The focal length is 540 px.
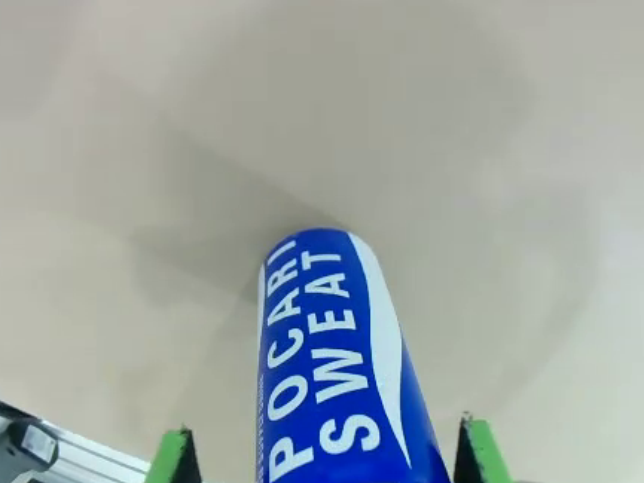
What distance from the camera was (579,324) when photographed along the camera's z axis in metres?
0.250

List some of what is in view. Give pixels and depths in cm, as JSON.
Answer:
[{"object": "can", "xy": [333, 387], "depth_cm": 12.3}]

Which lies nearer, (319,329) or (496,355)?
(319,329)

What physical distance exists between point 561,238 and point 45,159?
0.215 m

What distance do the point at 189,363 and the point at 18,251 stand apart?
9.1cm

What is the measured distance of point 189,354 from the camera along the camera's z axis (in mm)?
234

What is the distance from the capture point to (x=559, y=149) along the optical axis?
204 mm

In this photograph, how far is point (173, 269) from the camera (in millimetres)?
213

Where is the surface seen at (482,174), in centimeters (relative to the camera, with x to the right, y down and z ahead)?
(6.3, -2.7, 20.6)

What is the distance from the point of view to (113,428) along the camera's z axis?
0.252m

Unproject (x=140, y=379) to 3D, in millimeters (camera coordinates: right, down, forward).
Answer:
(-85, 64, 238)

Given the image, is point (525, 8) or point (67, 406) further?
point (67, 406)

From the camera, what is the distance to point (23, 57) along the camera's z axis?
0.539 feet

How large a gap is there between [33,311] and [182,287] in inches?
2.79

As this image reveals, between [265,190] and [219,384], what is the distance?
9.9 centimetres

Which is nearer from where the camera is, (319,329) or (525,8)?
(319,329)

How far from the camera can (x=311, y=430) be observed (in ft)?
0.376

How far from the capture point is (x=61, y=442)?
1.418ft
